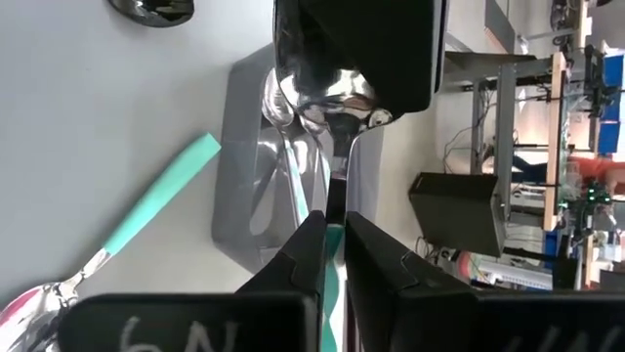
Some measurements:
- how far away is the silver-bowled spoon from the camera in this shot
Give it in centimeters. No need to be exact. Tell me briefly.
- Estimated at 10 cm.
- Longest visible extent of the teal handle seen at column 160, row 199? Give it in centimeters. No need to be exact. Answer in a sentence.
- It's about 11 cm long.
- Distance from camera: which is greater, the thin handle seen at column 335, row 217 or the dark grey bin? Answer in a sentence.
- The dark grey bin is the more distant one.
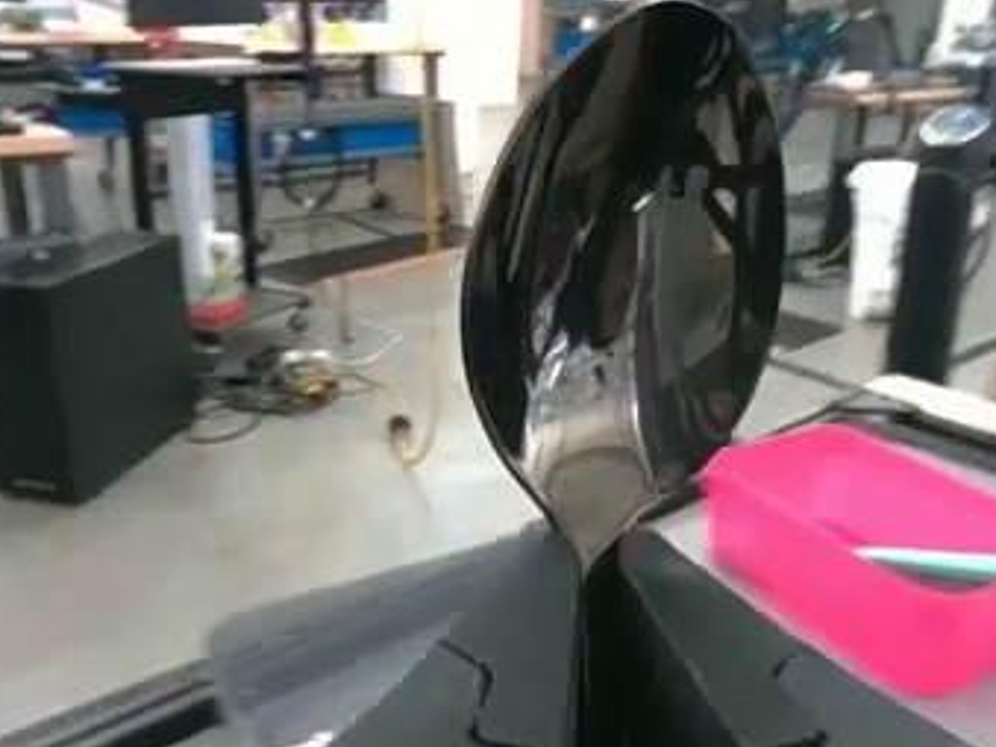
- how far away is the bowl from the camera in this shot
Give it in centimeters. No need to be exact. Tell me briefly.
- Estimated at 47 cm.
- Longest visible extent of the black spoon? Give it in centimeters. No need to be exact. Answer in a sentence.
- It's about 5 cm long.
